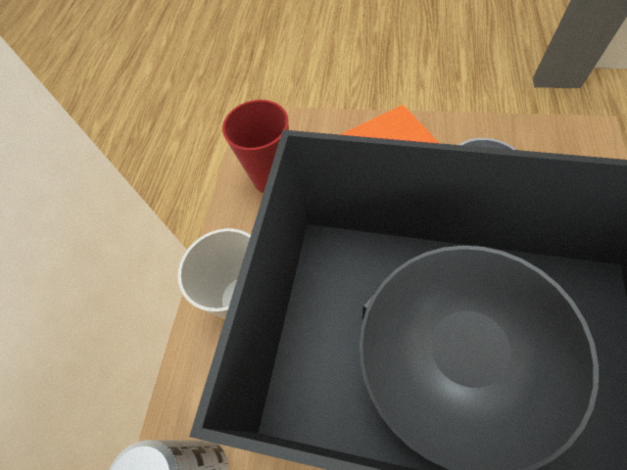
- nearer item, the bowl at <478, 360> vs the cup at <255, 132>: The bowl
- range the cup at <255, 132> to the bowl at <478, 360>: 37 cm
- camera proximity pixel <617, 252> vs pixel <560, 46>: Pixel <617, 252>
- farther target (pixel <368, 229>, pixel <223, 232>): Pixel <368, 229>
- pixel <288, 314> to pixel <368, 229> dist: 14 cm
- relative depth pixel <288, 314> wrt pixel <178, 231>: -94 cm
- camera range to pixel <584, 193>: 35 cm
